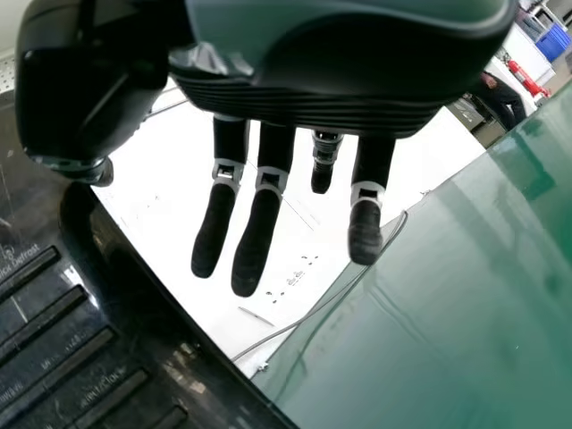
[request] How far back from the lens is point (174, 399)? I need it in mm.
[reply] 72 mm
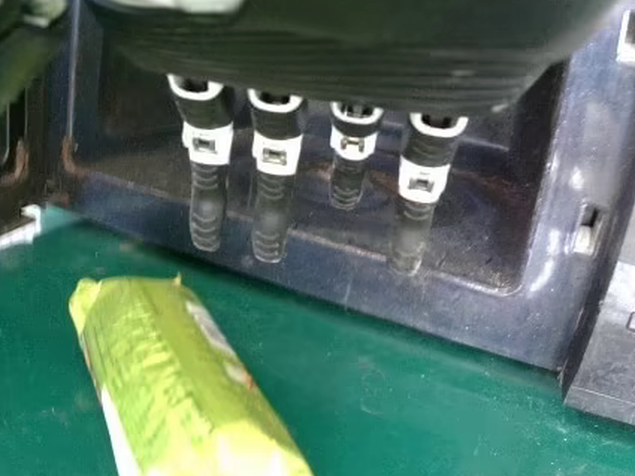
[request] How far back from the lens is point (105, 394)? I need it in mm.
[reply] 159 mm
